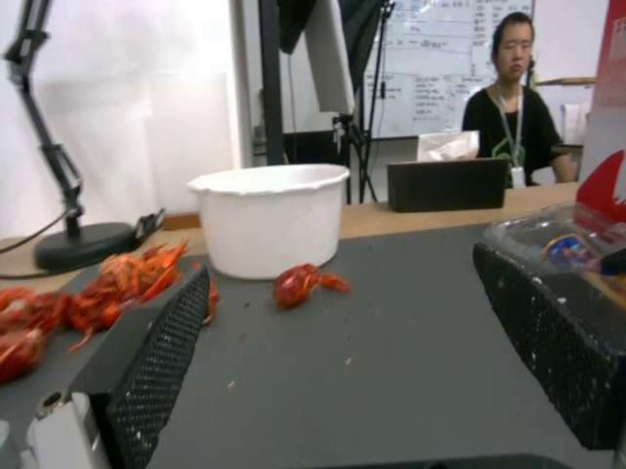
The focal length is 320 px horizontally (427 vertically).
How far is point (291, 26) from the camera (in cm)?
117.6
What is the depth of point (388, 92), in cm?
246.3
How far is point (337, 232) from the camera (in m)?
0.448
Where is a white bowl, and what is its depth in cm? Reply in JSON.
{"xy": [270, 219], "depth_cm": 37.0}
